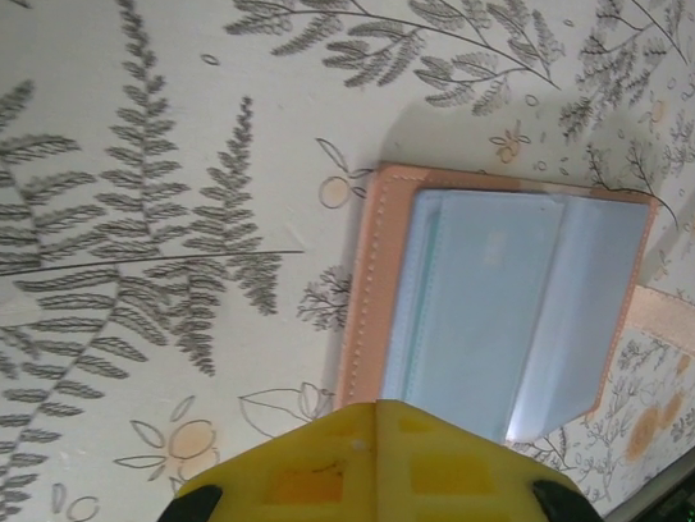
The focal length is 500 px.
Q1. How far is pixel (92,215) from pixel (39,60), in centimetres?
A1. 2.7 cm

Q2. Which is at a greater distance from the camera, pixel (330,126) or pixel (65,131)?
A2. Pixel (330,126)

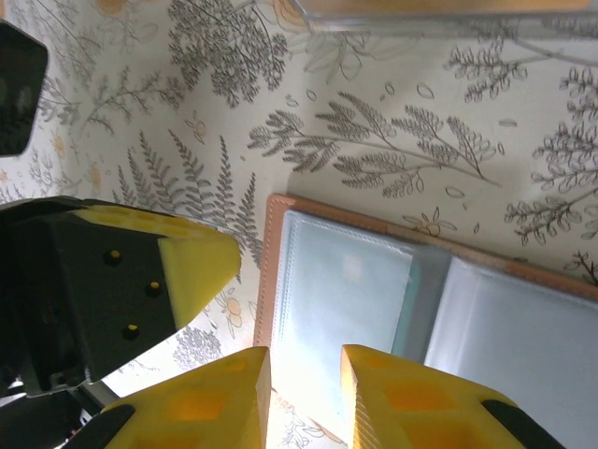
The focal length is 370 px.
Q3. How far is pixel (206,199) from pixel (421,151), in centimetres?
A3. 12.2 cm

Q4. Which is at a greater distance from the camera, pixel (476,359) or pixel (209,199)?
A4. Pixel (209,199)

